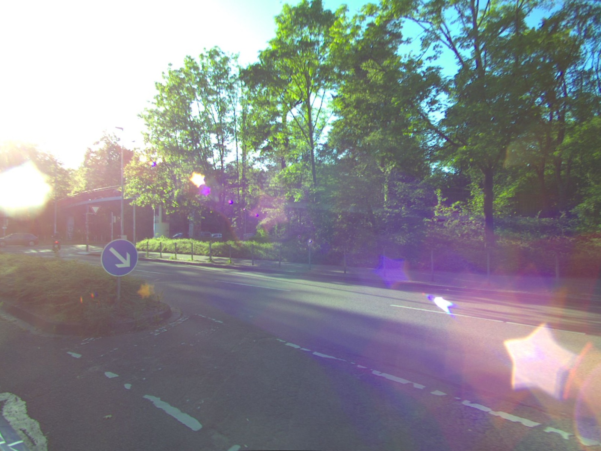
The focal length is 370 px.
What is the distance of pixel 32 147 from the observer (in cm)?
4805

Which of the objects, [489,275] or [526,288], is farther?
[489,275]

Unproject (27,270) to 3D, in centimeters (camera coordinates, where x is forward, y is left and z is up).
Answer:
(770, 582, -92)

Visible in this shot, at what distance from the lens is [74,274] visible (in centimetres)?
634

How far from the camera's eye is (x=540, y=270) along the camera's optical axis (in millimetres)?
12705

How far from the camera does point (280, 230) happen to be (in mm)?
42044

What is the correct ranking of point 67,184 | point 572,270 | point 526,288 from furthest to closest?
point 67,184, point 572,270, point 526,288

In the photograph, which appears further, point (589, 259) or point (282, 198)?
point (282, 198)

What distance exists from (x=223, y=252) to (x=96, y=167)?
54.3 m

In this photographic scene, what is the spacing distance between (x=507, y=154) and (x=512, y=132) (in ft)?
11.9

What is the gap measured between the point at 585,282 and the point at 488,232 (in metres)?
5.89

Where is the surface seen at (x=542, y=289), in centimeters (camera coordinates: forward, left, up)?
(981, -612, -157)

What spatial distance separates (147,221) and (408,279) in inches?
2092

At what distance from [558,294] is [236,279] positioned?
871cm

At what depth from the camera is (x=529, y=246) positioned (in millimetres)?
14685

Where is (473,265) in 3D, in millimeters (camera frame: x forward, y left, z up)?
(13589, -6102, -1393)

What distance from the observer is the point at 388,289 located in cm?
1032

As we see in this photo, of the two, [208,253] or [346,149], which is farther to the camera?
[346,149]

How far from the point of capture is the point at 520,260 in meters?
13.0

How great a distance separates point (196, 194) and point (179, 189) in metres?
2.93

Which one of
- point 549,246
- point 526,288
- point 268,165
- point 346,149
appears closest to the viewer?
point 526,288

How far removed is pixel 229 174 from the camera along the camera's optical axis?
23.7m

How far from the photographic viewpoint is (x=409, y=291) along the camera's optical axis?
1004 centimetres
